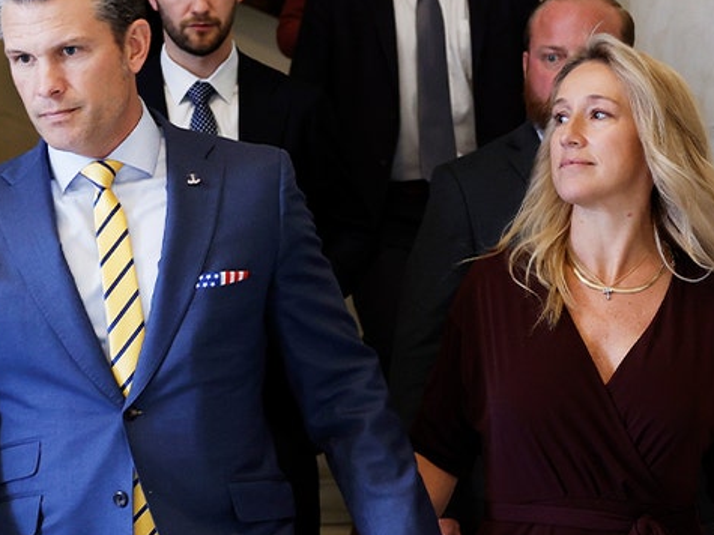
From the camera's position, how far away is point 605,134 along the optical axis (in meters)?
3.57

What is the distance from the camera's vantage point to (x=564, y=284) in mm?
3583

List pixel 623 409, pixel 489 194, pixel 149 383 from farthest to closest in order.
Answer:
pixel 489 194
pixel 623 409
pixel 149 383

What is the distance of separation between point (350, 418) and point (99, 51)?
2.29 feet

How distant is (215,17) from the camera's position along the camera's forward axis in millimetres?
4321

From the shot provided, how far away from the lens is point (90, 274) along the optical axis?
9.95 ft

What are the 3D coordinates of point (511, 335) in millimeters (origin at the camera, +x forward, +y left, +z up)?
(3544, -278, -123)

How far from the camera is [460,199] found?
164 inches

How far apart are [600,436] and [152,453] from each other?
2.95 feet

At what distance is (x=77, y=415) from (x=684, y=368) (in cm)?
115

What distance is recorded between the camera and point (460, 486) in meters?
4.51

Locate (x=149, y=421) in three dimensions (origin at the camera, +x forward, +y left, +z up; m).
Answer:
(2.94, 0.31, -0.23)

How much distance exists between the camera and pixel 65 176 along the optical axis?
10.1 ft

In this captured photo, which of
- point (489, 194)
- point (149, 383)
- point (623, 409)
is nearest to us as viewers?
point (149, 383)

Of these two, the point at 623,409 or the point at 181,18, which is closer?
the point at 623,409

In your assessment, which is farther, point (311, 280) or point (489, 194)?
point (489, 194)

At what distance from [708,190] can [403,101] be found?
1644mm

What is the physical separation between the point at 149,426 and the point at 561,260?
1011 millimetres

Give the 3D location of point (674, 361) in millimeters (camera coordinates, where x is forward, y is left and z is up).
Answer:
(3509, -560, -166)

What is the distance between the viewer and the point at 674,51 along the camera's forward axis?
5.27 meters

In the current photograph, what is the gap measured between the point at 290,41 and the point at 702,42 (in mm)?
1619

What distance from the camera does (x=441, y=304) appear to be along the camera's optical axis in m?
3.96
